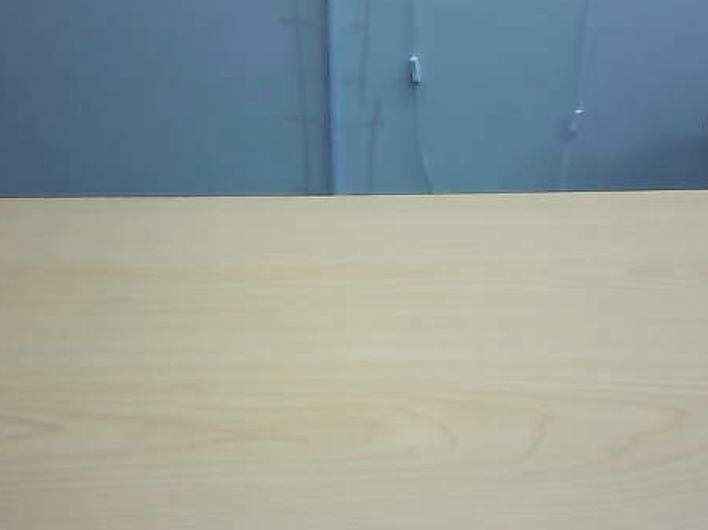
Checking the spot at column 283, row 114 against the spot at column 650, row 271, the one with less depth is the spot at column 650, row 271.
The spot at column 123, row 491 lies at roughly 13.5 inches from the camera.
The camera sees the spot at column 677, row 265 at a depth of 22.4 inches.
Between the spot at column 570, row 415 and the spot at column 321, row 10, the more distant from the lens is the spot at column 321, row 10.
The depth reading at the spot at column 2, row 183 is 91.9 inches.
